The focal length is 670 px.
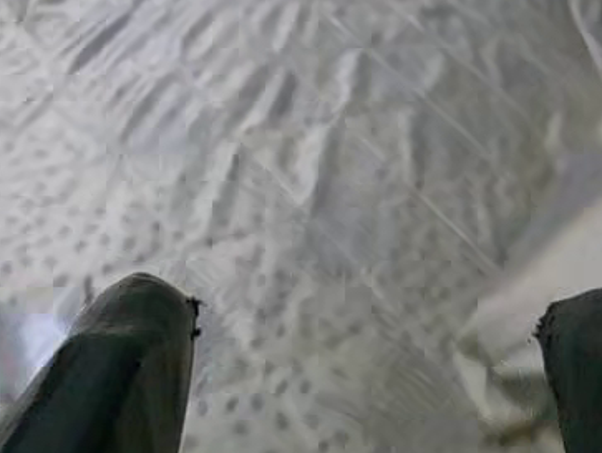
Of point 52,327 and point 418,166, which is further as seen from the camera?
point 418,166

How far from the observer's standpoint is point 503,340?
0.364 m

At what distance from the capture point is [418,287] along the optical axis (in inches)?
17.37

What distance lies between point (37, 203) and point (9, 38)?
0.656ft

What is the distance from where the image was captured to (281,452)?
33.9cm

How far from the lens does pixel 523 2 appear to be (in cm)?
82.4

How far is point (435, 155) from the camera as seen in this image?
1.828 feet

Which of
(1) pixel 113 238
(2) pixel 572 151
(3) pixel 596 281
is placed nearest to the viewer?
(3) pixel 596 281

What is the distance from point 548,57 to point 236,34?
34.0cm

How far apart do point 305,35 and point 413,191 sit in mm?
225

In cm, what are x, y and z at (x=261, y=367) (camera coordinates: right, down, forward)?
(-2.2, 8.0, 37.3)

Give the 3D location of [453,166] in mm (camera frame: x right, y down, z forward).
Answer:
(125, -48, 550)

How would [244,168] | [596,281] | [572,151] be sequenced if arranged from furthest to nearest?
[572,151]
[244,168]
[596,281]

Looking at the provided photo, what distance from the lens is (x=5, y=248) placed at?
1.325ft

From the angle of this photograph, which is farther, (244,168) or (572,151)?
(572,151)

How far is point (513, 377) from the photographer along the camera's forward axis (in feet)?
1.191

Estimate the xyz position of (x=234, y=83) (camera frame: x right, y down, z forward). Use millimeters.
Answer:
(-55, -118, 575)

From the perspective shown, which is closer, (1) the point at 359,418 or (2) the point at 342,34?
(1) the point at 359,418

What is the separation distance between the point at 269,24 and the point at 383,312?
1.158 ft

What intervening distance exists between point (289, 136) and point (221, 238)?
5.07 inches

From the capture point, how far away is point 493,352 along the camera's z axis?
37.1 centimetres

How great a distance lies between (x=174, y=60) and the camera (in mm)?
584

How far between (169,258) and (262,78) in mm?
227
